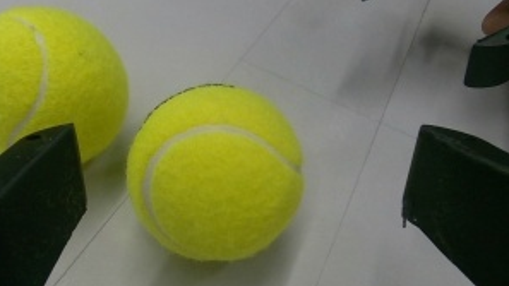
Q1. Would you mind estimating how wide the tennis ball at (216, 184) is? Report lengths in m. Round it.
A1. 0.06 metres

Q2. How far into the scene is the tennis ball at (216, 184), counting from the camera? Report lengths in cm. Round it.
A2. Its depth is about 11 centimetres.

